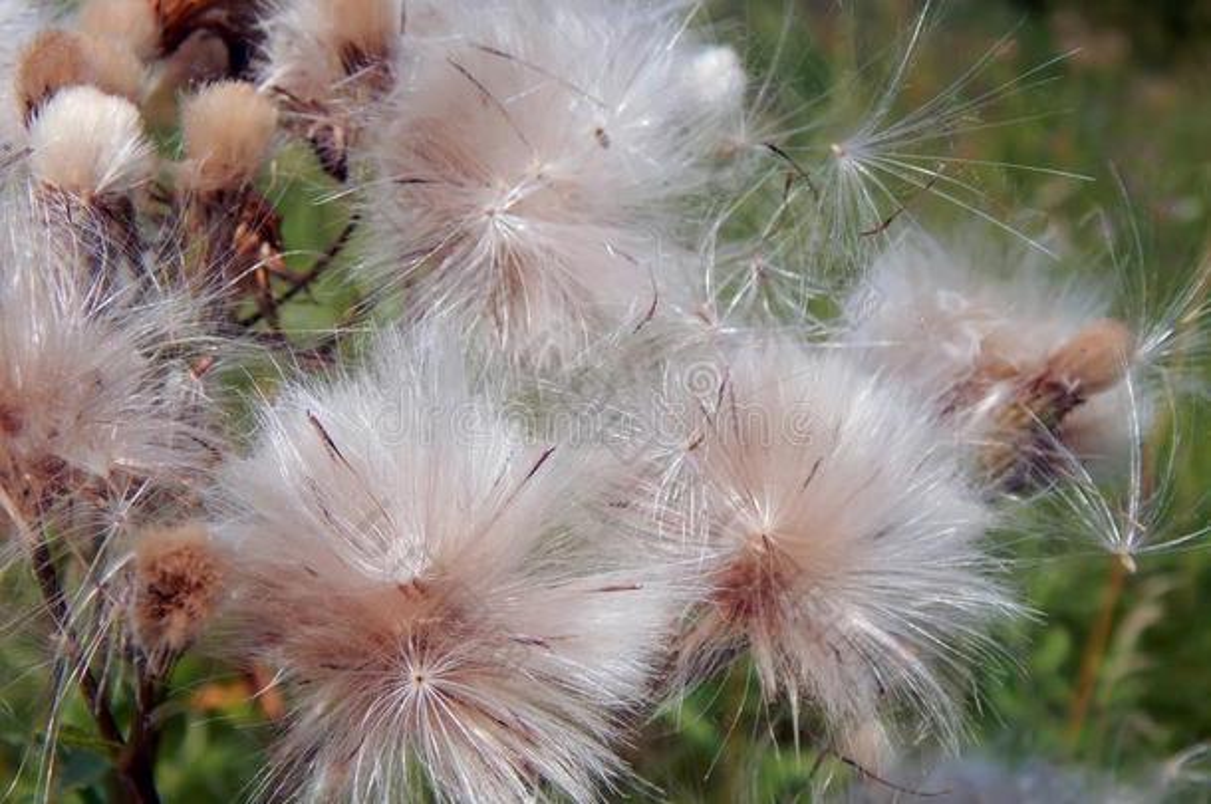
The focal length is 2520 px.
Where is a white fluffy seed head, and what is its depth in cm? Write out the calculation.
Location: (439, 590)
Edges: (284, 396), (598, 785)
Span in pixels = √((598 - 284)² + (785 - 396)²) = 500 px
True span ≈ 3.8 cm
Depth = focal length × true span / span in pixels = 2520 × 3.8 / 500 = 19.2 cm
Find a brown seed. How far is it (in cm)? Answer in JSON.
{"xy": [175, 586], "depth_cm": 18.5}
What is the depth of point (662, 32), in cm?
23.4
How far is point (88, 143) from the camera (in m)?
0.201
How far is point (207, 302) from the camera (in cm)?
20.1
